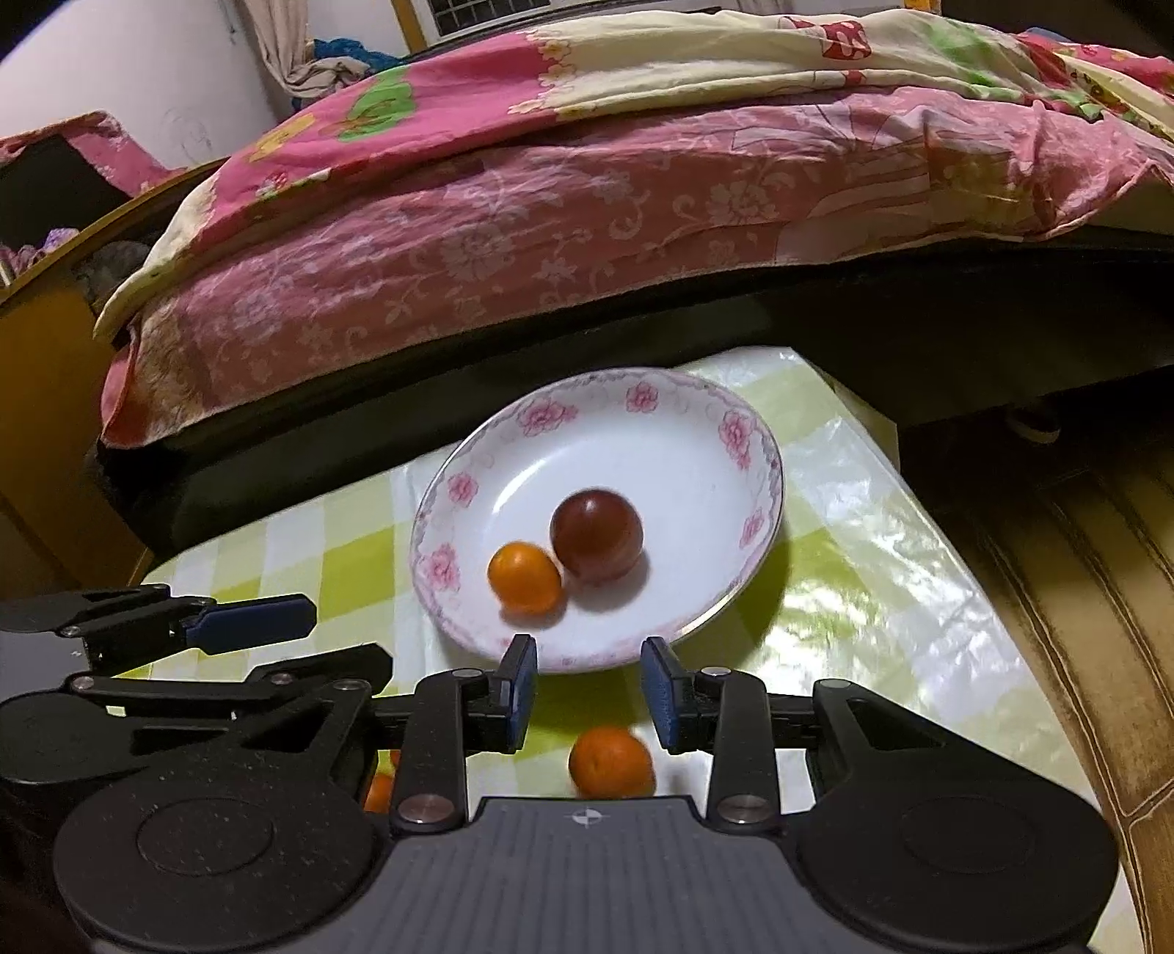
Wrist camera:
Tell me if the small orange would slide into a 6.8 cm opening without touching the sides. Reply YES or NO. YES
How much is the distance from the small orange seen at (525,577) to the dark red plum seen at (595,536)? approx. 3.6 cm
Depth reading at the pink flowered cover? approx. 29.0 cm
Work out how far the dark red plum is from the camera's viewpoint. approx. 23.5 cm
